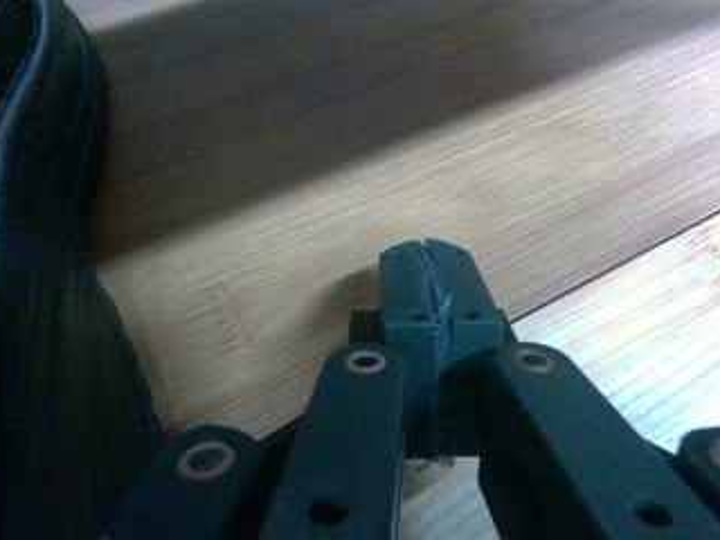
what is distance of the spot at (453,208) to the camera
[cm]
13.0 cm
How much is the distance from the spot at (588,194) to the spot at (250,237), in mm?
91 mm
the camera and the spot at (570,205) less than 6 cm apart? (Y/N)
N
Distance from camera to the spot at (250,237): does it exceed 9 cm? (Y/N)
Y
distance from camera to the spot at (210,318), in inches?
4.6 in
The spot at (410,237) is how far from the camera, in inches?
5.0 in
